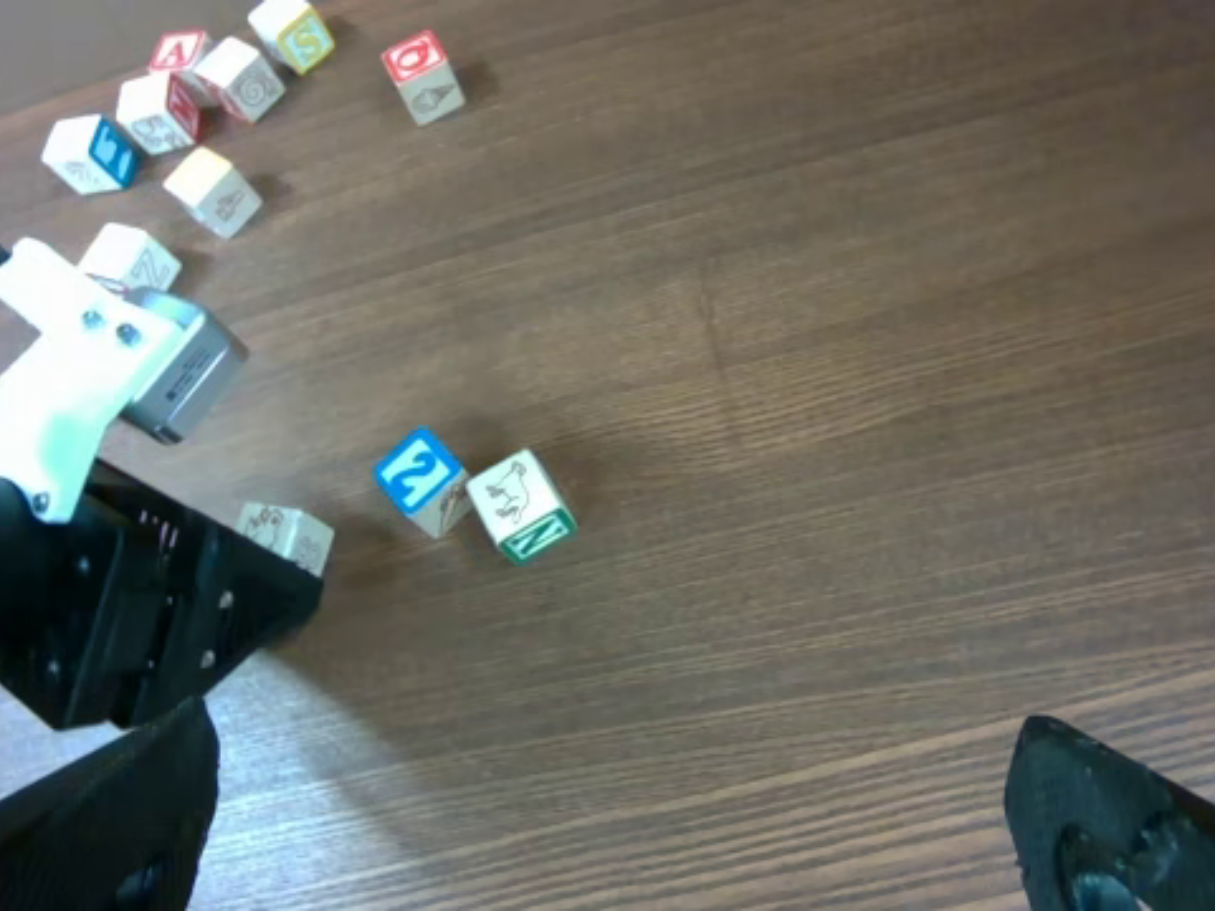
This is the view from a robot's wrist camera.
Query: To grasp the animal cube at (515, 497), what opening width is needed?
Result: 2.9 centimeters.
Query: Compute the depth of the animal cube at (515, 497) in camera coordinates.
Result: 32.0 centimeters.
